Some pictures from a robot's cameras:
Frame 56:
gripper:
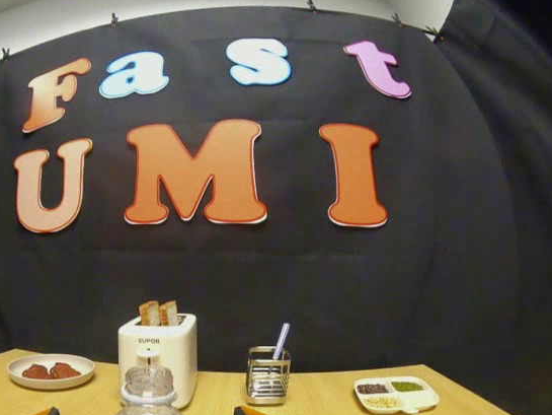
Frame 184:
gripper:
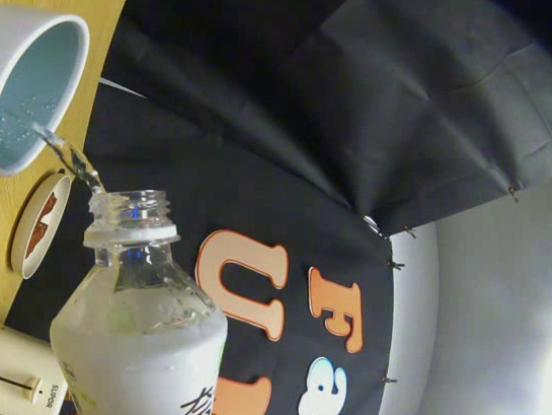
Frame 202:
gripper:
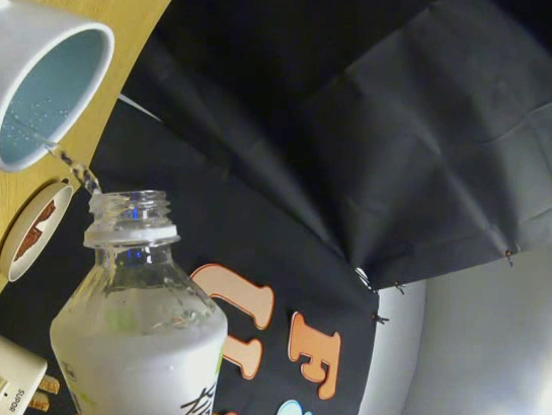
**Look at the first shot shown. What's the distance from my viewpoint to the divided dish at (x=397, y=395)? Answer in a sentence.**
The divided dish at (x=397, y=395) sits about 46.3 cm away.

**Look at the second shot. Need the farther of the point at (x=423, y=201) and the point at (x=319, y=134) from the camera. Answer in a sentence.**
The point at (x=423, y=201) is more distant.

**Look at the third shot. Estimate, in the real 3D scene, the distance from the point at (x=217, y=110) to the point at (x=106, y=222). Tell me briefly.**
About 98.3 cm apart.

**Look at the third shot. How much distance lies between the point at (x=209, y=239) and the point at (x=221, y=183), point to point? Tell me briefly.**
Roughly 25.7 cm in a straight line.

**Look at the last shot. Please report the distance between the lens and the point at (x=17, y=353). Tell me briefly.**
Looks like 24.6 cm.

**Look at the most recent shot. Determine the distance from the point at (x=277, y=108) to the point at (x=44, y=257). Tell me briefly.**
80.6 cm or so.

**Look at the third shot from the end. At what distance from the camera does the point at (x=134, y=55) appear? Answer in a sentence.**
I'd say 93.4 cm.

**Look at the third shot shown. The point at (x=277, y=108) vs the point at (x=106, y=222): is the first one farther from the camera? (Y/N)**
Y.

